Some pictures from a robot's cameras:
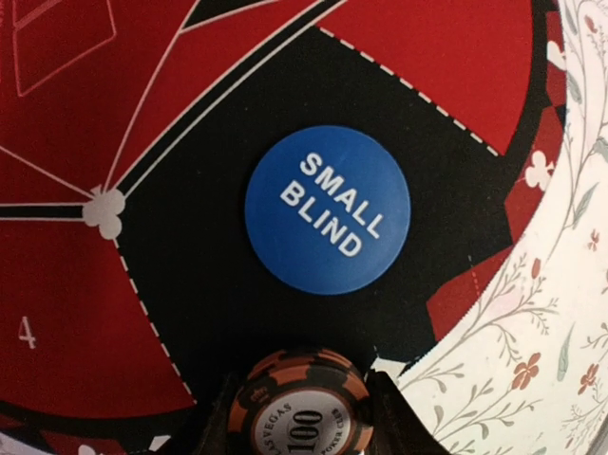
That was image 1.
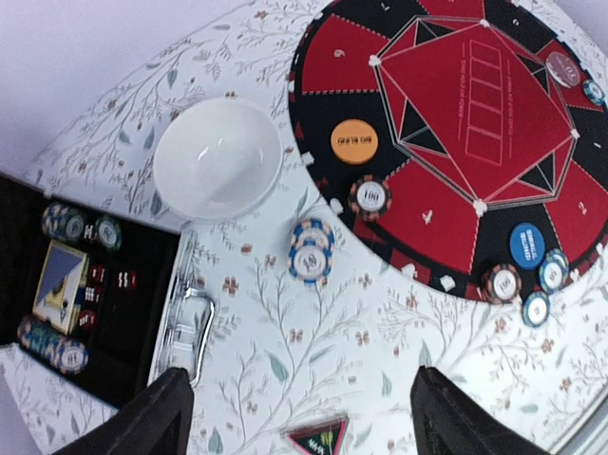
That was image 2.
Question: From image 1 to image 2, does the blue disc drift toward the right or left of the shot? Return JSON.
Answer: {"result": "right"}

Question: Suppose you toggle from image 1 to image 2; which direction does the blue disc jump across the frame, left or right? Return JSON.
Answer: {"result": "right"}

